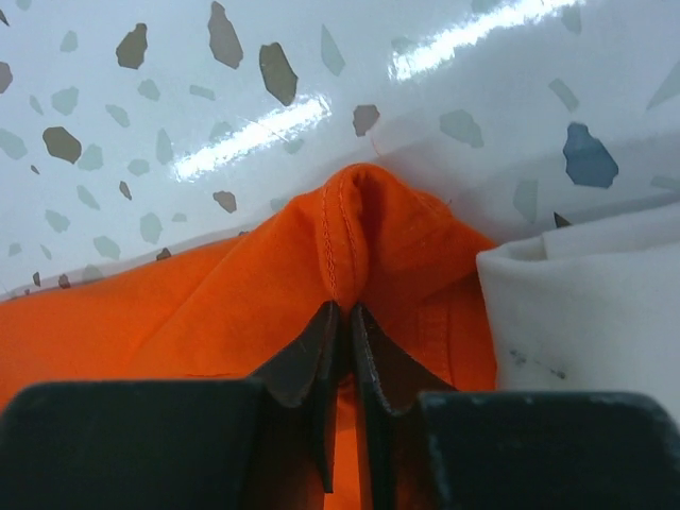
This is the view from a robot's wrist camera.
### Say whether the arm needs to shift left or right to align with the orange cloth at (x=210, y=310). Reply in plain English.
To center on the orange cloth at (x=210, y=310), the arm must translate left.

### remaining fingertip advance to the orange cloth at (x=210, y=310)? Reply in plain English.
Only counting the approach direction, the orange cloth at (x=210, y=310) is forward of the fingertip plane by 0.9 cm.

